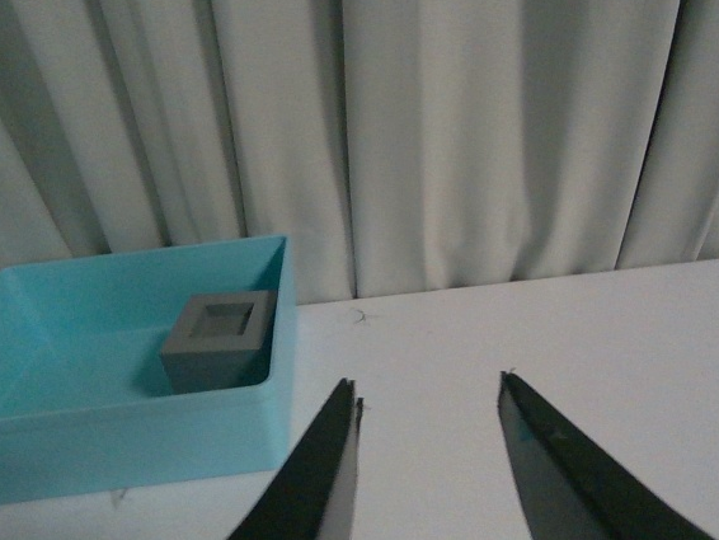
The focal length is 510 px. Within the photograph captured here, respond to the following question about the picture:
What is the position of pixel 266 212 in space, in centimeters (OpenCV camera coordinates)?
(-9.8, -6.0, 53.5)

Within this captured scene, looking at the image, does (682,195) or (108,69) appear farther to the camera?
(682,195)

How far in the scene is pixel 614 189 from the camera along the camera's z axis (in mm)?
550

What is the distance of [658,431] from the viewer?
1.374 feet

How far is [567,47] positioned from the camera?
47.2cm

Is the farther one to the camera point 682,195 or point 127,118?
point 682,195

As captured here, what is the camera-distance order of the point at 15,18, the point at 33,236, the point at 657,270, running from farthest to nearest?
the point at 657,270 > the point at 33,236 > the point at 15,18

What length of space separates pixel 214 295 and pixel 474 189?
29.3cm

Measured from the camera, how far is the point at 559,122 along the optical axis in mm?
510

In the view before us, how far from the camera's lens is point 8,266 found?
552 millimetres

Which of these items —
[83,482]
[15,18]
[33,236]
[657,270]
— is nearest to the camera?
[83,482]

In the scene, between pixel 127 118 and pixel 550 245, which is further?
pixel 550 245

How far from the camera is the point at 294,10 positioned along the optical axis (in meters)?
0.44

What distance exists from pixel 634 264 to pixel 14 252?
0.72m

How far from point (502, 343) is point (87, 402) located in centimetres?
42.3

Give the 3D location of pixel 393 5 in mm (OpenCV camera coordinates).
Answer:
(28, -223, 426)

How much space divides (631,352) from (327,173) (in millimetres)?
358

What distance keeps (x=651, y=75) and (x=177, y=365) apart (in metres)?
0.51

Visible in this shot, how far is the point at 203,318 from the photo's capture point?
1.538 ft

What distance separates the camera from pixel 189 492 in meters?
0.40

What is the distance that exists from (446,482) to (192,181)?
1.208ft

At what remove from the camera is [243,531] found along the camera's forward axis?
0.206 feet

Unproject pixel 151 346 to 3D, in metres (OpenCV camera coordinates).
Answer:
(-0.231, 0.085, 0.563)
